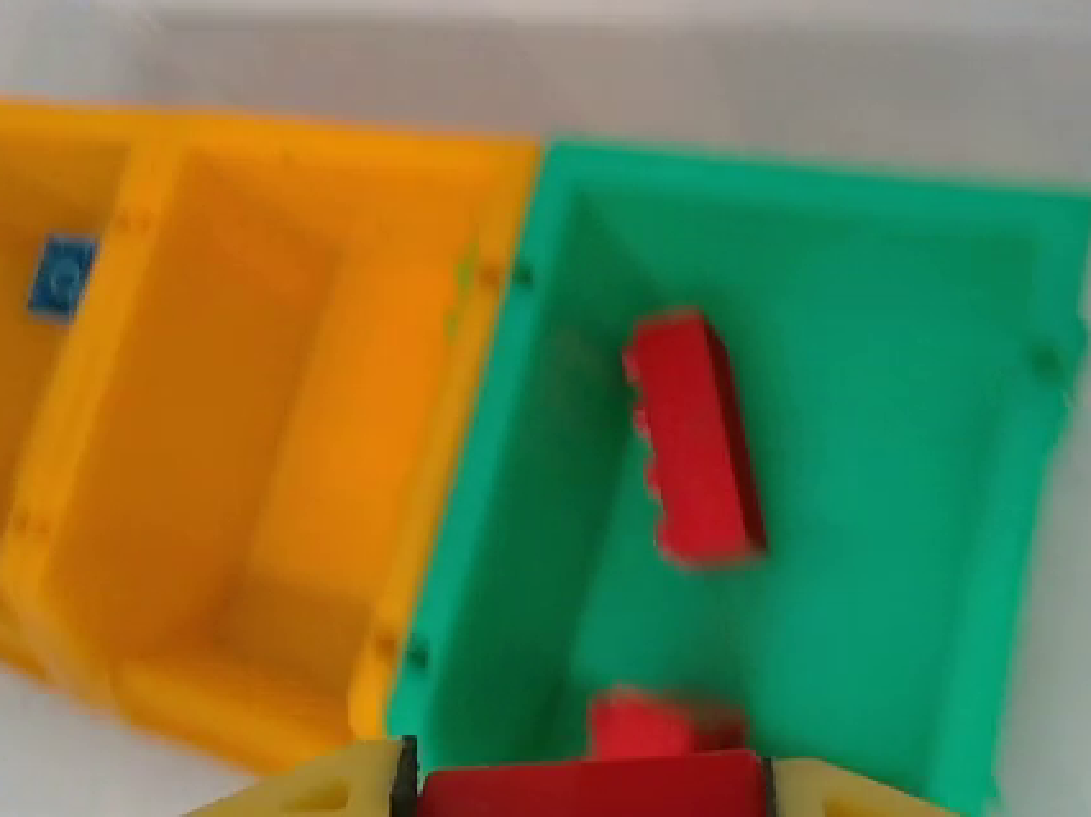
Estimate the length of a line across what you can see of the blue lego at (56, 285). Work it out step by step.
Real size ~ 3.1 cm
Edge pixels: (46, 317), (73, 237)
Size in the image = sqrt((73 - 46)**2 + (317 - 237)**2) = 84 px
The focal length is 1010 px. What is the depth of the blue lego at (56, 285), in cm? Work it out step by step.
Depth = focal length * real size / size in the image = 1010 * 3.1 / 84 = 37.3 cm
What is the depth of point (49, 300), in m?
0.370
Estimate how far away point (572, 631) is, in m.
0.286
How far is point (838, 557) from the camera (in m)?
0.267
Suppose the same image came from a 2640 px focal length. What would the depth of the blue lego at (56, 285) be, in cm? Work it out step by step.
Depth = focal length * real size / size in the image = 2640 * 3.1 / 84 = 97.4 cm
